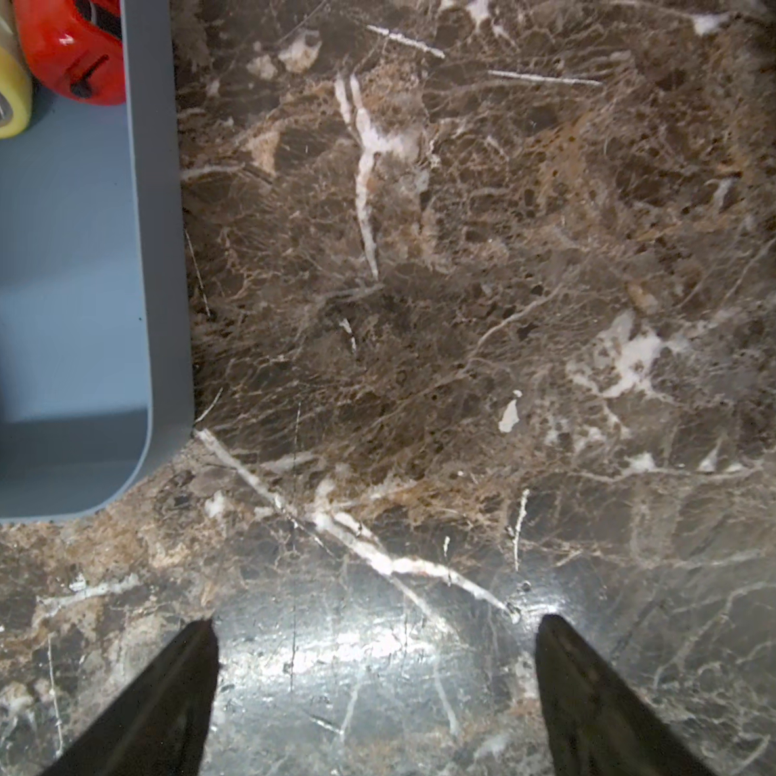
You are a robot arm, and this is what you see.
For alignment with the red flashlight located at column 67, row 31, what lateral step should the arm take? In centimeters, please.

9.5 cm left

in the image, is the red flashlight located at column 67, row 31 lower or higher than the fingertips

higher

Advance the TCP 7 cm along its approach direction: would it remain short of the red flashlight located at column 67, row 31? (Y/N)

Y

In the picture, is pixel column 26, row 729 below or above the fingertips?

below

